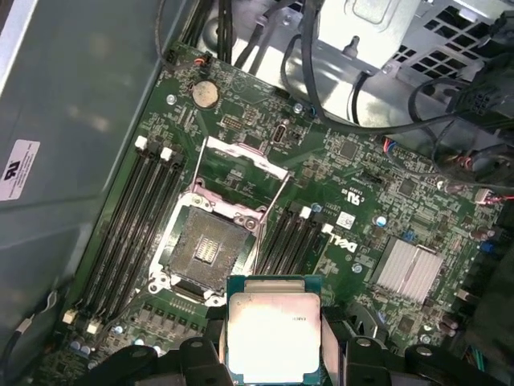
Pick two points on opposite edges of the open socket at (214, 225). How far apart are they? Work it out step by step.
Actual span ~ 7.5 cm
Opposite edges: (174, 208), (259, 244)
Span in the image = sqrt((259 - 174)**2 + (244 - 208)**2) = 92 px
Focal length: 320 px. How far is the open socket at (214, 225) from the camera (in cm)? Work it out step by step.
Depth = focal length * actual span / span in the image = 320 * 7.5 / 92 = 26.1 cm
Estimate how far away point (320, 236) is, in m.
0.252
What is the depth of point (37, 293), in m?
0.222
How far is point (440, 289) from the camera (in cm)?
27.3
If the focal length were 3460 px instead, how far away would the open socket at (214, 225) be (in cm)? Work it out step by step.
Depth = focal length * actual span / span in the image = 3460 * 7.5 / 92 = 282.1 cm
